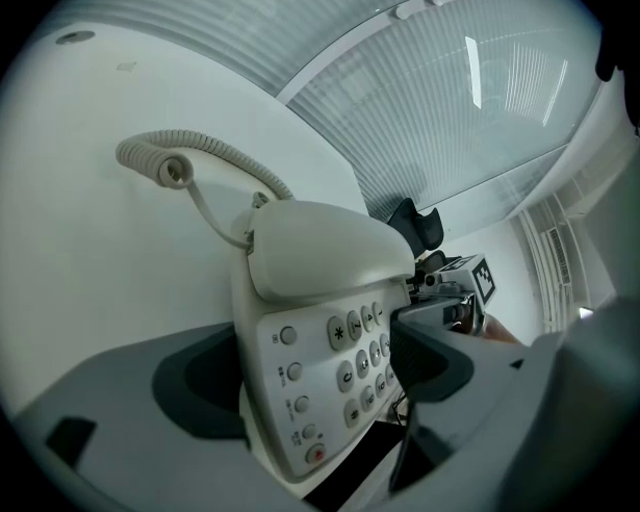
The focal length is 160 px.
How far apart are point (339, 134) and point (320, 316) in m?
0.49

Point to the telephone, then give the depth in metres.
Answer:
[323, 341], 0.097 metres

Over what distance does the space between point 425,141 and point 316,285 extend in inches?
25.98

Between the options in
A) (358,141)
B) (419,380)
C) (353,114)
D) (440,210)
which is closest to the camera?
(419,380)

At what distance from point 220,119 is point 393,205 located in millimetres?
900

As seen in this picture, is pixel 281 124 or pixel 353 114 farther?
pixel 353 114

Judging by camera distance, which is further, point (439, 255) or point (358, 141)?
point (439, 255)

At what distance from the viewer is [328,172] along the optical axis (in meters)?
0.30

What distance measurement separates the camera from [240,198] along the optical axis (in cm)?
14.0

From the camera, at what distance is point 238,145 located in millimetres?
147

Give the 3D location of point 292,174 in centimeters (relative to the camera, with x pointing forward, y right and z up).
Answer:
(21.0, -4.0, 11.9)

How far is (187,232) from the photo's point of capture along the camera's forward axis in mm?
96

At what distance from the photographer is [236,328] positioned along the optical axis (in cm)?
7.8

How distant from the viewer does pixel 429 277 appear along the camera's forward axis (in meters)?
0.22

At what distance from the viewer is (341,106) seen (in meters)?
0.30

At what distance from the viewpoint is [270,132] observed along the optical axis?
19.3 centimetres

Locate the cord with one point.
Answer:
(184,138)

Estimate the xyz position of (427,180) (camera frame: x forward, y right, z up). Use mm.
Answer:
(642, 535, 376)

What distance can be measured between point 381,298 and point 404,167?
2.104 ft
